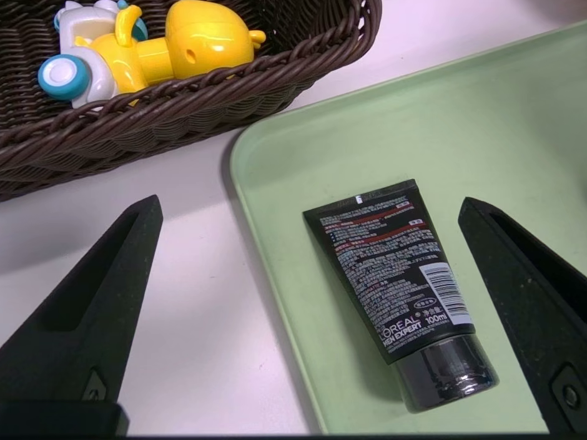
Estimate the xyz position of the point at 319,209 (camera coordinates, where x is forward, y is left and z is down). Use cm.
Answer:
(26.2, -1.6, -0.7)

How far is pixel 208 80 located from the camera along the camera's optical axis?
0.590ft

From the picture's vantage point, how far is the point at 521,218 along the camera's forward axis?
0.268m

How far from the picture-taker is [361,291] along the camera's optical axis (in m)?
0.223

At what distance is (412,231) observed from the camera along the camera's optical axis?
24.2 cm

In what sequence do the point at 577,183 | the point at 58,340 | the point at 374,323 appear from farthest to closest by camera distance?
the point at 577,183 > the point at 374,323 > the point at 58,340

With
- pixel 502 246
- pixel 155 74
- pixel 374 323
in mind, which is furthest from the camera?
pixel 155 74

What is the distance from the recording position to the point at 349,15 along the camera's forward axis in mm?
191

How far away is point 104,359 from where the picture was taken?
7.8 cm

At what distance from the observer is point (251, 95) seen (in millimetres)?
184

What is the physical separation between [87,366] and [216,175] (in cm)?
21.0

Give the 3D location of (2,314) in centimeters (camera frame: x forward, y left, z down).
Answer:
(23.8, 17.9, 5.8)

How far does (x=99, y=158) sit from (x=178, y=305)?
10.4 centimetres

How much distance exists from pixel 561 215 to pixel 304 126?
0.593ft

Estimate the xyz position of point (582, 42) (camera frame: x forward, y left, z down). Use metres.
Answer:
(0.315, -0.221, -0.136)

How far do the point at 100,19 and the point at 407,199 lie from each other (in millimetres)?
217

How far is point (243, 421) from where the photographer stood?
0.226 m

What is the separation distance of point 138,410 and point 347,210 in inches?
6.78

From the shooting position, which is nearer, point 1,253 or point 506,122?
point 1,253

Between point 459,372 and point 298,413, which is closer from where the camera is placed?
point 459,372

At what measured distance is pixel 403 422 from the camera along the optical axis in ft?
0.747

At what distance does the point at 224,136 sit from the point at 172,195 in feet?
0.183

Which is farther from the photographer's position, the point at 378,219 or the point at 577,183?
the point at 577,183
